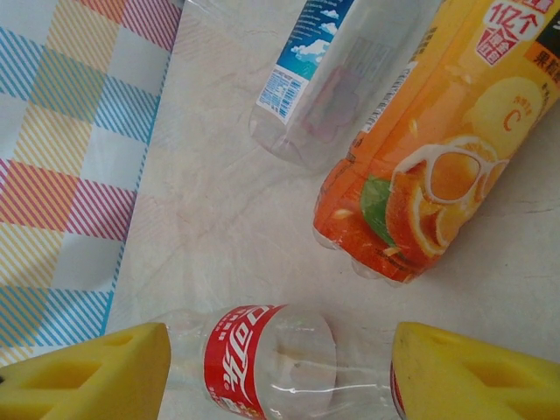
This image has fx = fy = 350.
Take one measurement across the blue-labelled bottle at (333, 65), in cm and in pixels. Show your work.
Real span ≈ 6.7 cm
Opposite edges: (287, 41), (381, 90)
Span in pixels = √((381 - 287)² + (90 - 41)²) = 106 px
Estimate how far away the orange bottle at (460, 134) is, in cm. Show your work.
Real span ≈ 5.3 cm
Opposite edges: (392, 89), (506, 165)
Span in pixels = √((506 - 392)² + (165 - 89)²) = 137 px
Distance = focal length · real span / span in pixels = 350 · 5.3 / 137 = 13.5 cm
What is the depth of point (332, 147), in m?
0.234
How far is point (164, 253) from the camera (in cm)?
41.0
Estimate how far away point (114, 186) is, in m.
0.571
